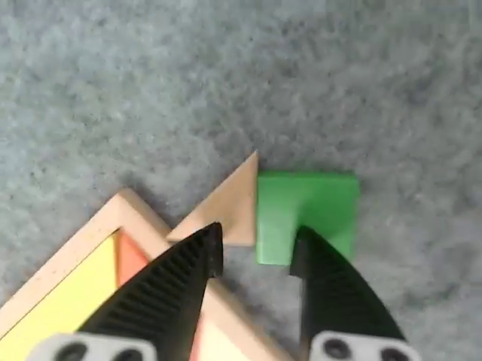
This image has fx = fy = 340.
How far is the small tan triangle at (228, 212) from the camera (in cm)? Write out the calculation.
Physical size ≈ 2.4 cm
Edge pixels: (210, 194), (254, 239)
Size in pixels = √((254 - 210)² + (239 - 194)²) = 63 px
Distance from the camera = focal length · physical size / size in pixels = 340 · 2.4 / 63 = 13.0 cm
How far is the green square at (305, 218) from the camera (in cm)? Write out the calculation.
Physical size ≈ 3.5 cm
Edge pixels: (256, 218), (354, 219)
Size in pixels = √((354 - 256)² + (219 - 218)²) = 98 px
Distance from the camera = focal length · physical size / size in pixels = 340 · 3.5 / 98 = 12.1 cm
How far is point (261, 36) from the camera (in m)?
0.11
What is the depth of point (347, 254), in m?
0.12
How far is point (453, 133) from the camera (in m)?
0.11
